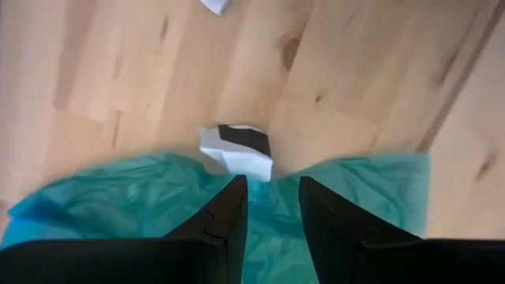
The TCP must translate sideways to align with the crumpled white paper wad at (237, 150), by 2.2 cm to the left.
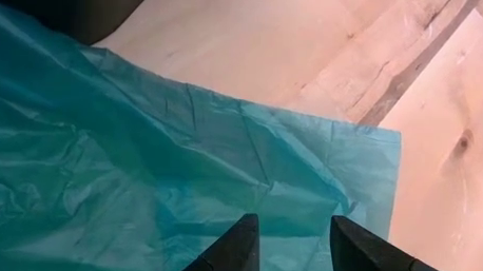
The TCP must translate sideways to align with the loose teal bag at (85, 171), by 7.9 cm to the left.
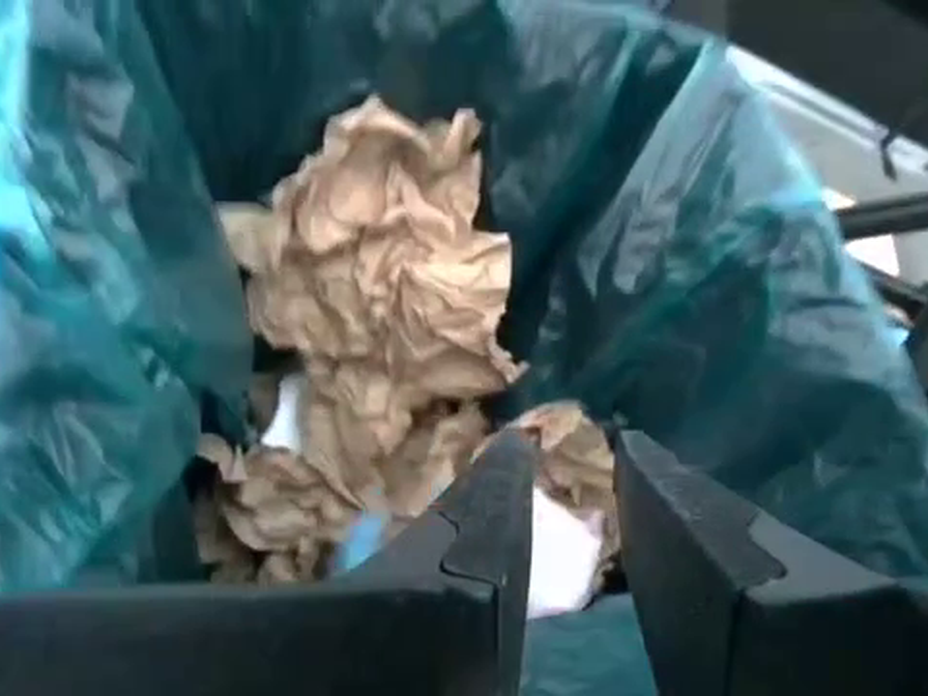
The TCP must translate sideways to align with the teal bag at (714, 290), by 4.5 cm to the right.
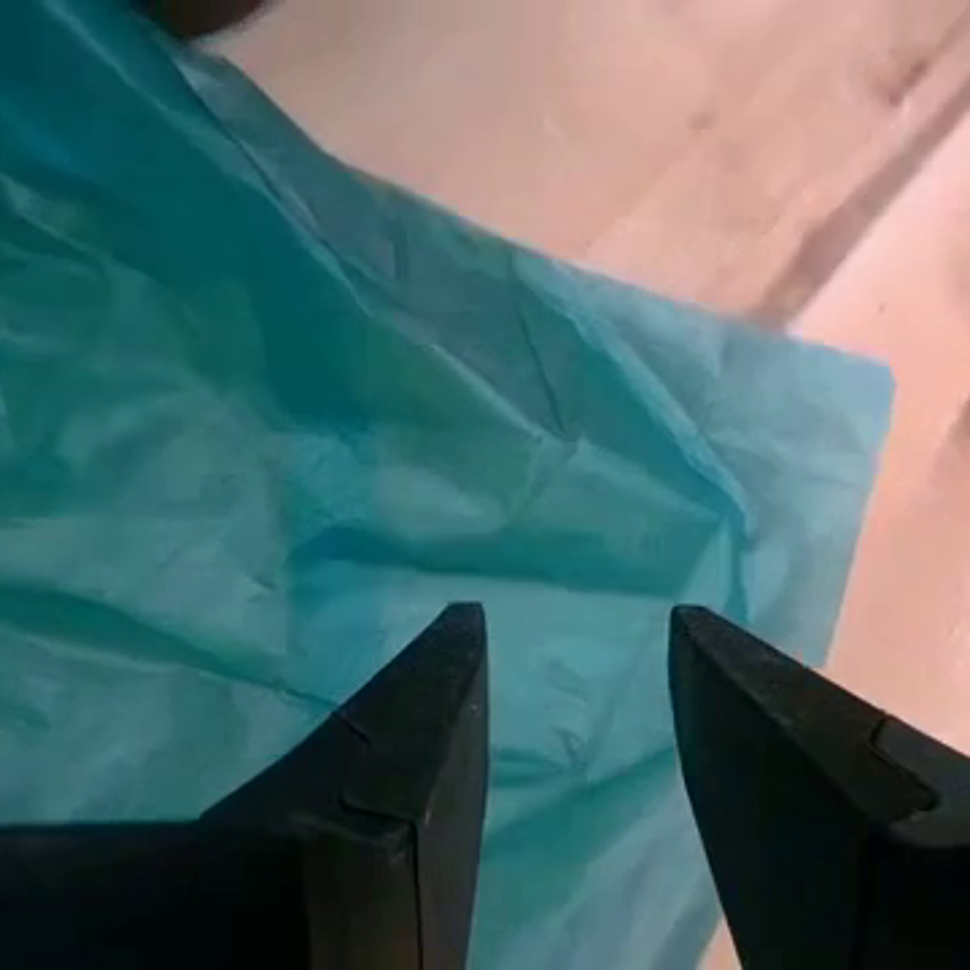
The TCP must translate sideways to align with the bag at (179, 462), by 6.2 cm to the left.
